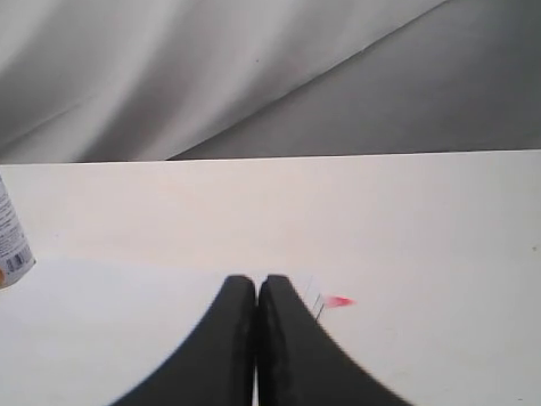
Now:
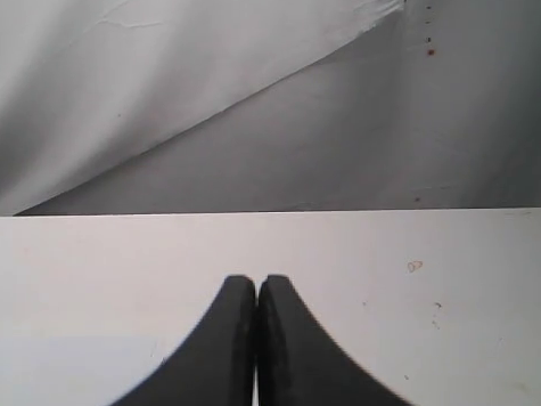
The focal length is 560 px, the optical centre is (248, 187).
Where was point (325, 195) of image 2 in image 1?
[476, 135]
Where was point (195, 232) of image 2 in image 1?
[340, 174]
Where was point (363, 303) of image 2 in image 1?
[532, 248]
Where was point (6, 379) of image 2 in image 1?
[176, 307]
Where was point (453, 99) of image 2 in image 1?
out of view
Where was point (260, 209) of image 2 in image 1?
[403, 151]
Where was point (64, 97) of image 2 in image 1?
[206, 45]
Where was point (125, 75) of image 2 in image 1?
[264, 19]
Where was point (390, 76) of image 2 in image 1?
out of view
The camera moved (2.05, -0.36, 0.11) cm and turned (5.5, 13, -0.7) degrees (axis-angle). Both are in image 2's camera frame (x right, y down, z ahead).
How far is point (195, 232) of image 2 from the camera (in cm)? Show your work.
In image 1: (340, 174)
Lens distortion: small
Corrected for the turn = (340, 174) rotated by (-5.5, -13, 0.7) degrees = (212, 228)
Disparity in x = 212 - 195 = 17 px
Pixels from centre = 212 - 248 = -36 px
Depth = (focal length · move right - pixels from centre · move ahead) / disparity = (560 · 2.05 - (-36) · 0.11) / 17 = (1148 - (-3.96)) / 17 = 1151.96 / 17 = 67.8 cm
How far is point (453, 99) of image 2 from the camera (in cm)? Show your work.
In image 1: out of view, so can't triangulate
Estimated depth ≈ 88.4 cm
